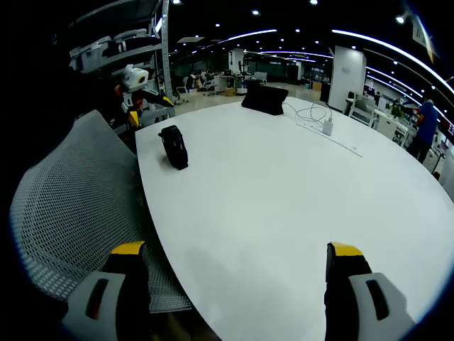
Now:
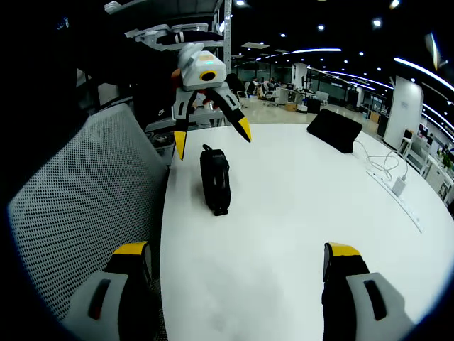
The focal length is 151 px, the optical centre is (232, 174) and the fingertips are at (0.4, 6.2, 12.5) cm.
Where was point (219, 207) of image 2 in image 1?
[181, 164]
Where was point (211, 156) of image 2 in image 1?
[169, 129]
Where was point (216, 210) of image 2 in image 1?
[179, 167]
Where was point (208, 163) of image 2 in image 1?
[168, 133]
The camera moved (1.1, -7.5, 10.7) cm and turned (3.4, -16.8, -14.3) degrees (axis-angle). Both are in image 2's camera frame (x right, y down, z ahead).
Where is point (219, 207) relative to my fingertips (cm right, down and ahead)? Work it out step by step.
Same point in image 1: (181, 164)
Lens distortion: too large to triangulate
Depth ≈ 24.5 cm
Right of the camera ≈ -2.2 cm
Down from the camera ≈ 5.5 cm
Offset = (right, down, depth) - fingertips = (-2.2, 5.5, 24.5) - (0.4, 6.2, 12.5) = (-2.6, -0.7, 12.0) cm
Between the fingers? no
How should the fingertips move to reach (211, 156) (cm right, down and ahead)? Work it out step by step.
Same point in image 1: (169, 129)
Lens distortion: too large to triangulate
Depth ≈ 24.1 cm
Right of the camera = (x - centre x) * depth / focal length = (211 - 232) * 24.1 / 151 = -3.4 cm
Down from the camera = (y - centre y) * depth / focal length = (156 - 174) * 24.1 / 151 = -2.9 cm
Offset = (right, down, depth) - fingertips = (-3.4, -2.9, 24.1) - (0.4, 6.2, 12.5) = (-3.8, -9.1, 11.6) cm
Between the fingers? no
